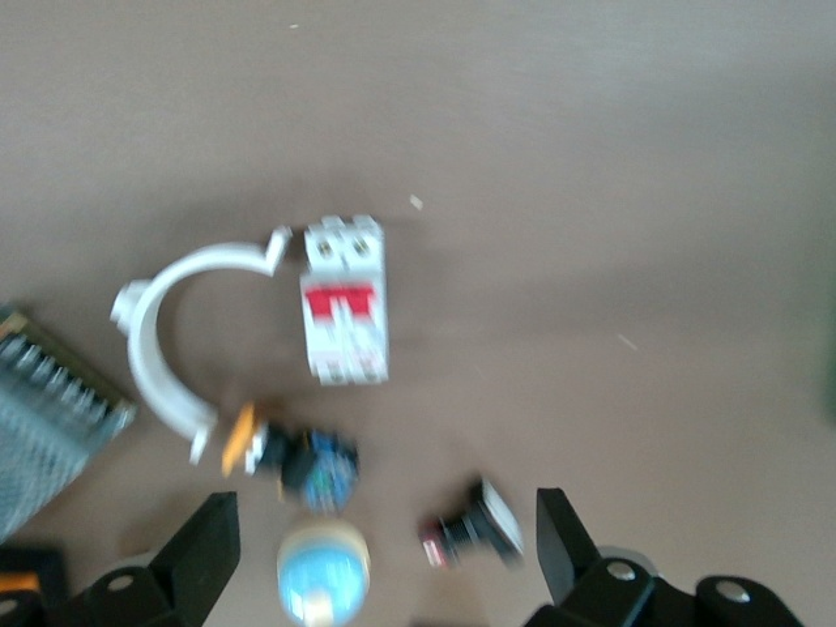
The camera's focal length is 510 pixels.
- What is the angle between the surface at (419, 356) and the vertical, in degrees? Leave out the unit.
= 90
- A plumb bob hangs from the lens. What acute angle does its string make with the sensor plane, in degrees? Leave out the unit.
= 70
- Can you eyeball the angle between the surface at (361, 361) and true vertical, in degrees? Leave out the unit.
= 58
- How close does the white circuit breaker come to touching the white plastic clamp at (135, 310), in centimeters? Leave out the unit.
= 1.6
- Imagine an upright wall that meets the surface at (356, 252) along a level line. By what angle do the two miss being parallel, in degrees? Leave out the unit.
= 56
